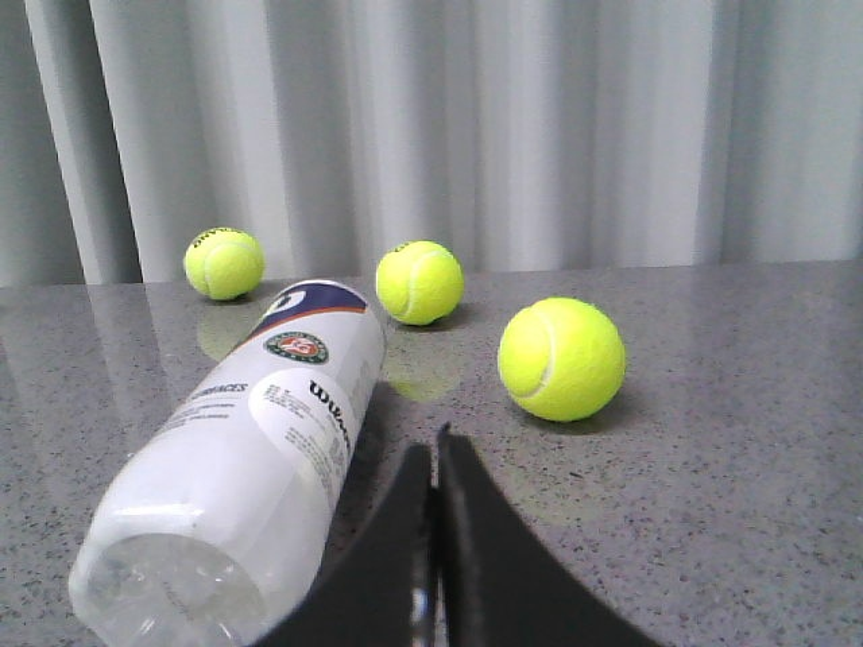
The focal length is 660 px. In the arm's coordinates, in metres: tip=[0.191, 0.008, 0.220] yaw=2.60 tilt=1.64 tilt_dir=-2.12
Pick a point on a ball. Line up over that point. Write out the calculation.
Ball: at (562, 359)
Spot straight below the gripper: below the image
Error right in the image ≈ 0.060 m
Error up in the image ≈ 0.205 m
Image right, in the arm's axes = (cos(yaw), sin(yaw)) = (cos(2.60), sin(2.60)) = (-0.857, 0.516)
Image up, in the arm's axes = (-sin(yaw), cos(yaw)) = (-0.516, -0.857)
Move = error right · image right + error up · image up = 0.060 · (-0.857, 0.516) + 0.205 · (-0.516, -0.857) = (-0.157, -0.145) m
Goal = tip + move = (0.191, 0.008) + (-0.157, -0.145) = (0.034, -0.137) m
Length of the move = √((-0.157)² + (-0.145)²) = 0.214 m
Lined up to begin with (within 0.02 m)? 0.214 ≥ 0.02, so no
